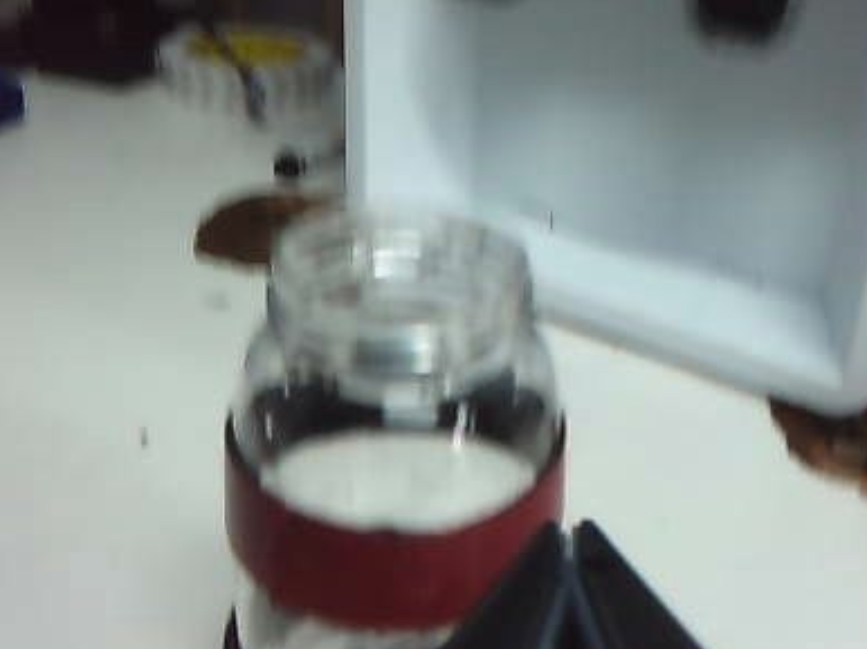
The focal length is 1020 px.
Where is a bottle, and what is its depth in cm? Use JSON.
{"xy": [394, 430], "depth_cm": 16.8}
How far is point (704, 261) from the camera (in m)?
0.442
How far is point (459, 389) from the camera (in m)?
0.170
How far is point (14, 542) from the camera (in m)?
0.299
